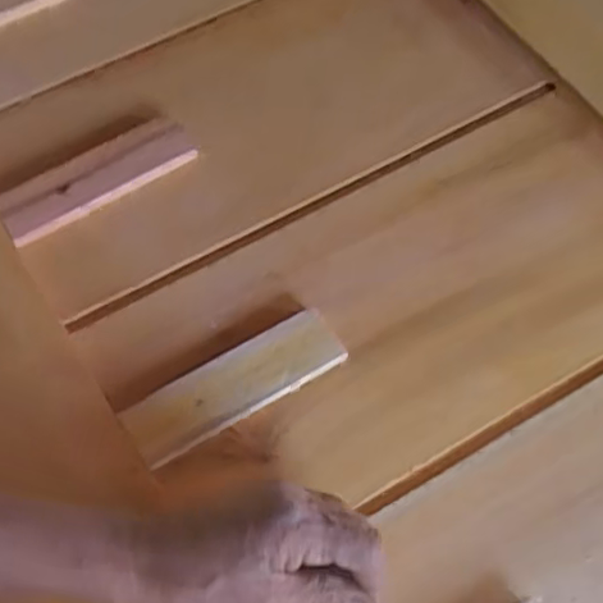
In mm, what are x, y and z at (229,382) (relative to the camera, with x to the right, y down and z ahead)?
(-48, 54, 489)

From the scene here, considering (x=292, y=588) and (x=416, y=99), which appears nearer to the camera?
(x=292, y=588)

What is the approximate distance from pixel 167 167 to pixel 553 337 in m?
0.309

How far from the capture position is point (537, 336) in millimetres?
543

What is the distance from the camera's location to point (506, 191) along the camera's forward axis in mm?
596

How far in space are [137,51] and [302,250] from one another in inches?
9.76

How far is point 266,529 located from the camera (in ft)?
1.254

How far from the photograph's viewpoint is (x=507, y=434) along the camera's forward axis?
50.5 centimetres

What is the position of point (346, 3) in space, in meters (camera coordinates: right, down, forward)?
(0.036, -0.258, 0.703)

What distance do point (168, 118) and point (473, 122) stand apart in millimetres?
242

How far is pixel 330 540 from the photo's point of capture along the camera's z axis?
387 millimetres

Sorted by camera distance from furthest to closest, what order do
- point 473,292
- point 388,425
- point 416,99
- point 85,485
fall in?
point 416,99, point 473,292, point 388,425, point 85,485

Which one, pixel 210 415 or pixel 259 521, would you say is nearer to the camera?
pixel 259 521

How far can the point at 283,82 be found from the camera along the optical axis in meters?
0.600

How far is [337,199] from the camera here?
584 mm

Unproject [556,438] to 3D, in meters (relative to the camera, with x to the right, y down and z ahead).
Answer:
(0.166, 0.092, 0.506)

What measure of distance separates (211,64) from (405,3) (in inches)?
6.92

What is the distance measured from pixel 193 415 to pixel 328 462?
0.304 ft

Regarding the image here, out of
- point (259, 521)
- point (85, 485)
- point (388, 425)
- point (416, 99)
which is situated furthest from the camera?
point (416, 99)

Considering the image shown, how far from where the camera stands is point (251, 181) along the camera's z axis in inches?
23.45

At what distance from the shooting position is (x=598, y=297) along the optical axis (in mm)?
561

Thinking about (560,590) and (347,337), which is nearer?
(560,590)

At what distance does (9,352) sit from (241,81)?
27.2cm
